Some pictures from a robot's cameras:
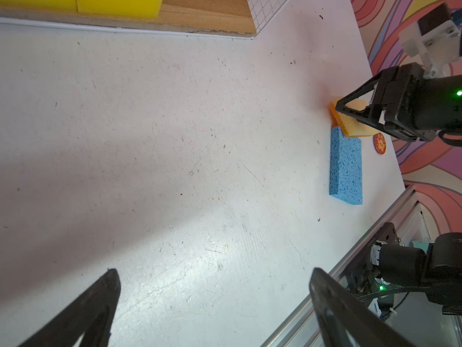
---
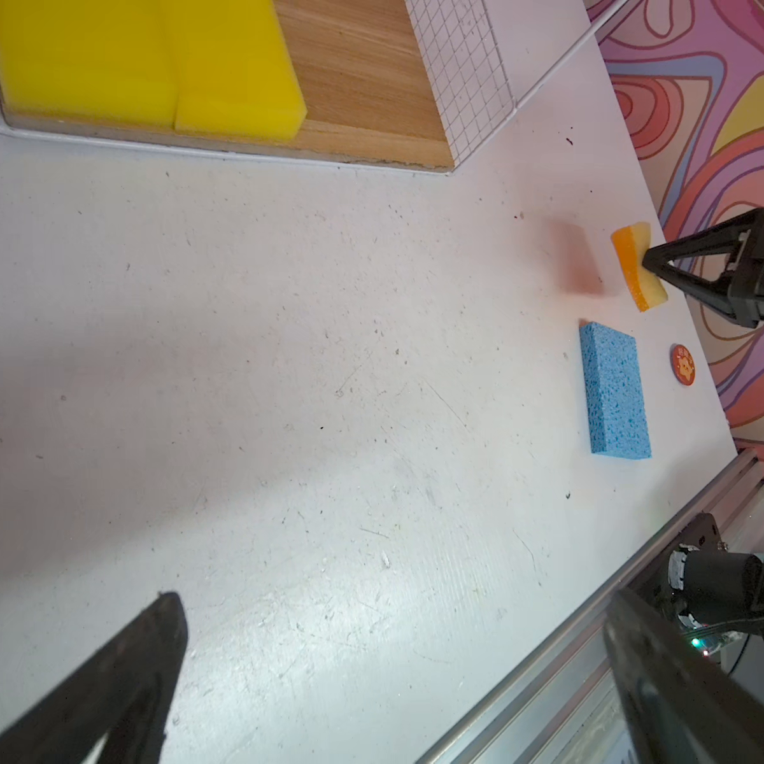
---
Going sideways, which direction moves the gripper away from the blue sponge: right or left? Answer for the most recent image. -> left
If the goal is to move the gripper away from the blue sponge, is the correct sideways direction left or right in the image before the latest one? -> left
